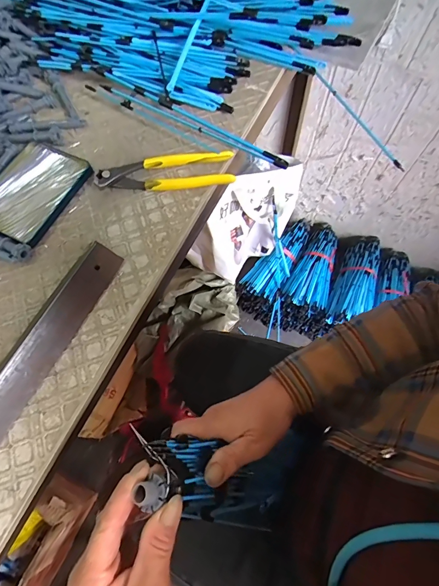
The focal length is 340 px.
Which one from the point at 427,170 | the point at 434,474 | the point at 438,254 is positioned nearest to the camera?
the point at 434,474

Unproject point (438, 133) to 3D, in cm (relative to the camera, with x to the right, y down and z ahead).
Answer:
(41.7, -30.3, 64.2)

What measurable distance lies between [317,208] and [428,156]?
1.122 feet

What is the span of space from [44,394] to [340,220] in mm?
924

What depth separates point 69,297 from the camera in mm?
340

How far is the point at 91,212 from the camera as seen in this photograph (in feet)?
1.313

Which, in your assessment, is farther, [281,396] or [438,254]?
[438,254]

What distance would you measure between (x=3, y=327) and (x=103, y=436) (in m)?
0.759

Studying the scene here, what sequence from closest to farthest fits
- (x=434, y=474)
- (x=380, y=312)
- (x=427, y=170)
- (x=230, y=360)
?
1. (x=434, y=474)
2. (x=380, y=312)
3. (x=230, y=360)
4. (x=427, y=170)

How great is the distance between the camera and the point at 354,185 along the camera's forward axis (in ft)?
2.859

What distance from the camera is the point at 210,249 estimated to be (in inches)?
32.94

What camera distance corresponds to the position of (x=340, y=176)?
0.875m

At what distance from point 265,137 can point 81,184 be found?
1.977ft

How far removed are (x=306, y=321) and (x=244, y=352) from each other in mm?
509

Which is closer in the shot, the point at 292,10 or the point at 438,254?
the point at 292,10

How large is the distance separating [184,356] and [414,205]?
67.8cm

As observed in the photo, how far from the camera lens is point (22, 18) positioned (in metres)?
0.488

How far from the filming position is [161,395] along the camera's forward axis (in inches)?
38.87

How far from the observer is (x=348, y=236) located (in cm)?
104.4

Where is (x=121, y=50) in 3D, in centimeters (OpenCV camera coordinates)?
(-13.4, -33.2, 46.3)

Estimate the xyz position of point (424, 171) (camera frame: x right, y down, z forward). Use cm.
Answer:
(44.9, -26.6, 74.0)

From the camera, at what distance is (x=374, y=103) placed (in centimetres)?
66.3
